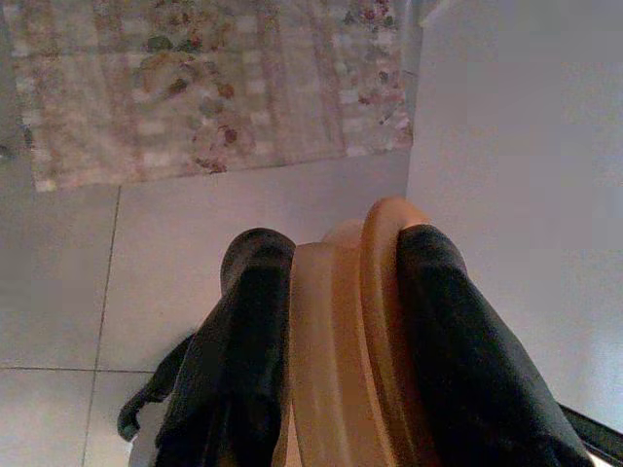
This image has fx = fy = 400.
- Which of pixel column 36, row 317 and pixel column 300, row 365 is at the front, depth-wise?
A. pixel column 36, row 317
B. pixel column 300, row 365
- B.
- Please tell me the depth of the orange plastic tub at column 350, row 332 as seen from the camera.
A. 11 in
B. 23 in
C. 3 in
D. 6 in
- C.
- What's the 3D distance the orange plastic tub at column 350, row 332 to pixel column 337, row 149?
A. 36 in
B. 75 in
C. 52 in
D. 25 in
- D.
- If I'm looking through this camera, how far away is pixel column 551, row 104?
A. 29 in
B. 6 in
C. 10 in
D. 17 in
- D.
- How far is pixel column 317, row 375 located from pixel column 10, row 111?
A. 27 in
B. 43 in
- A.
- Can you estimate how far pixel column 300, row 365 is from pixel column 564, row 38?
A. 36 in
B. 20 in
- B.
- Please identify which of pixel column 10, row 111 and pixel column 317, row 375 is nearest the camera.
A. pixel column 10, row 111
B. pixel column 317, row 375
- B.
